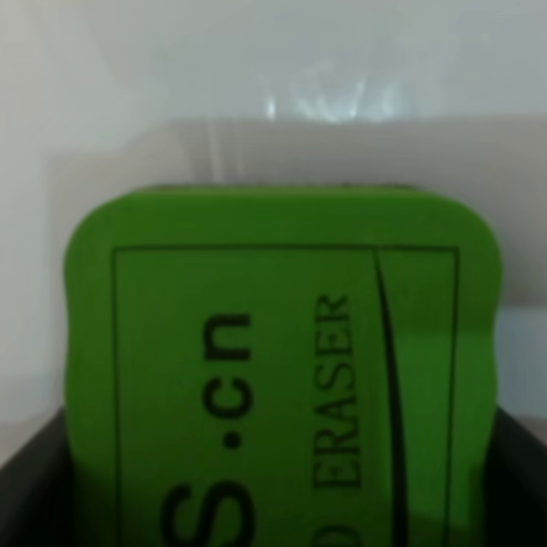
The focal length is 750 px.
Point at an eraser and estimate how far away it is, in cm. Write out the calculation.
Pixel: (279, 375)
Endpoints: (66, 367), (494, 367)
Apparent size = 494 − 66 = 428 px
Actual size ≈ 5.5 cm
Distance from the camera = focal length × actual size / apparent size = 750 × 5.5 / 428 = 9.6 cm
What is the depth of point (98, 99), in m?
0.122
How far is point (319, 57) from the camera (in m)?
0.119
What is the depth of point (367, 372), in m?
0.096
